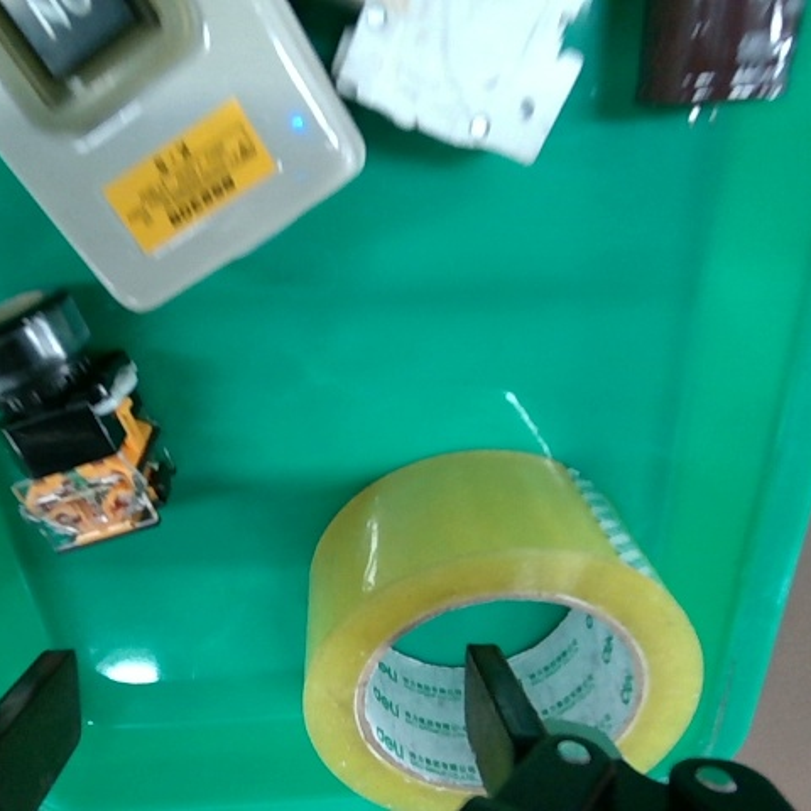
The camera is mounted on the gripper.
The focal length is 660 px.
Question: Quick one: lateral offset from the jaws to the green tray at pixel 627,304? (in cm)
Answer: 9.6 cm right

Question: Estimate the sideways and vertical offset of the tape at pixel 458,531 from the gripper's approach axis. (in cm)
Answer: 4.8 cm right / 3.0 cm up

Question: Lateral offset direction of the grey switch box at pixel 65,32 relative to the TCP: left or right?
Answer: left

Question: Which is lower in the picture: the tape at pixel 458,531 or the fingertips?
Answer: the fingertips

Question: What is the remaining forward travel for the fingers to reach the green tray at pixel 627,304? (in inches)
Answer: 0.9 in

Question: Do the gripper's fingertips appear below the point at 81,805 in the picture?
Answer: no

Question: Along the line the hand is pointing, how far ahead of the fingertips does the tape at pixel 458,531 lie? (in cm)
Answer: 1.1 cm

